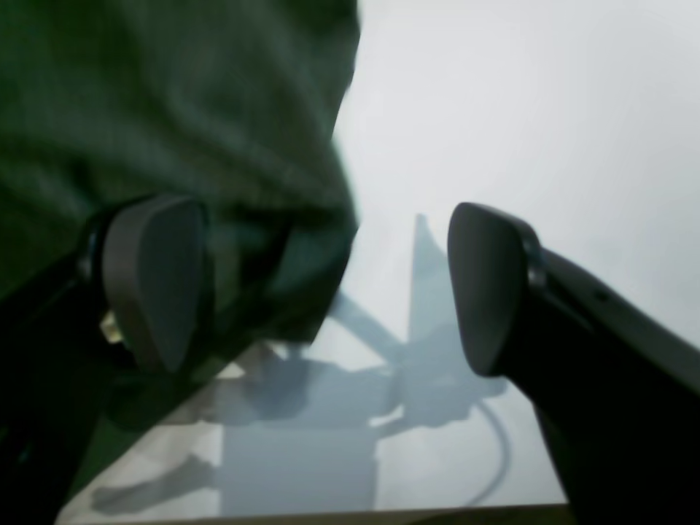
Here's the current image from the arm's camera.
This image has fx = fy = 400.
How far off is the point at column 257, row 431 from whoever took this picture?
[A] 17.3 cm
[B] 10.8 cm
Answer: A
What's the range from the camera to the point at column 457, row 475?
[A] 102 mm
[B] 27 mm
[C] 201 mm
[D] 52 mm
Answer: C
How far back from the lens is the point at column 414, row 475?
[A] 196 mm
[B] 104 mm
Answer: A
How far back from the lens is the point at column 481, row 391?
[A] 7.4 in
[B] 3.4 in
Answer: A
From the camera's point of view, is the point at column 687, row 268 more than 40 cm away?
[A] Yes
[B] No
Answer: B
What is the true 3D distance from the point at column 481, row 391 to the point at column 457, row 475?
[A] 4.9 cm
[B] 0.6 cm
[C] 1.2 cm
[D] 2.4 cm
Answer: A
